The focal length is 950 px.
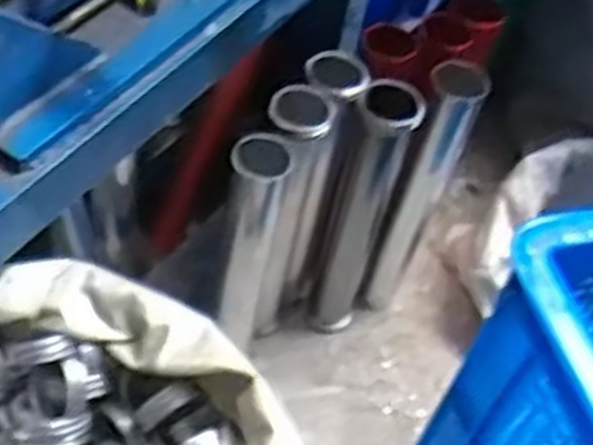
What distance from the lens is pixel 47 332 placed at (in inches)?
25.92

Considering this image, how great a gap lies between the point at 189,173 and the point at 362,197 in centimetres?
23.1

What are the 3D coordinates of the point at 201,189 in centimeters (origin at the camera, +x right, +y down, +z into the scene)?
(-11.6, -4.0, 114.5)

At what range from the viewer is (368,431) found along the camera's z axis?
3.557 feet

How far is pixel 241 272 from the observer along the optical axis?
98.0 centimetres

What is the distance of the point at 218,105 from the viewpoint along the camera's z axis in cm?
107.8

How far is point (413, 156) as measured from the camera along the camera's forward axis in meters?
0.973

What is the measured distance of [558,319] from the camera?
2.020 ft

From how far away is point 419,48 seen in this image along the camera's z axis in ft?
3.050

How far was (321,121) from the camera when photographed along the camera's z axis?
0.902 m

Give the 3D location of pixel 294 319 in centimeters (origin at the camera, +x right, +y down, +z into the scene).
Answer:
(-0.5, 11.5, 114.4)

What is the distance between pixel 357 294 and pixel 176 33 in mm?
537

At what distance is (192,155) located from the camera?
3.664 ft

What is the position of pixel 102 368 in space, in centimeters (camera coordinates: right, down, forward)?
(-13.7, 10.3, 65.7)
